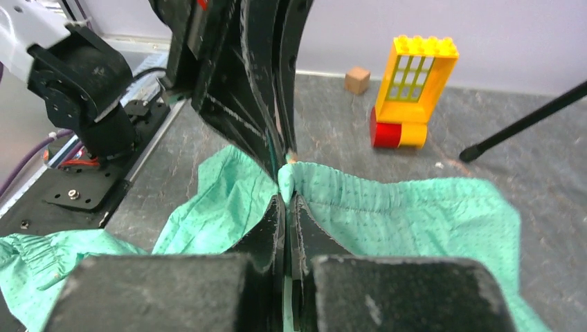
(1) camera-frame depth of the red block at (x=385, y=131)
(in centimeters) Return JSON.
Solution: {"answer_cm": 38.2}
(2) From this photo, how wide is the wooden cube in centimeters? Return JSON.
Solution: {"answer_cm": 4.0}
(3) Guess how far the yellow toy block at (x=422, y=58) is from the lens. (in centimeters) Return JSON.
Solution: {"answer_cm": 33.0}
